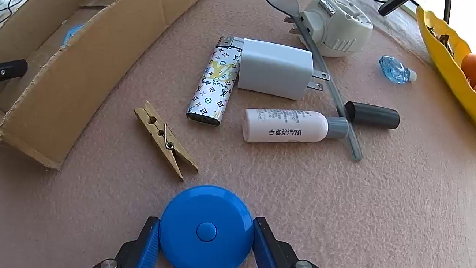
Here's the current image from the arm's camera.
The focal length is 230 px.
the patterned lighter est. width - 0.9 inches.
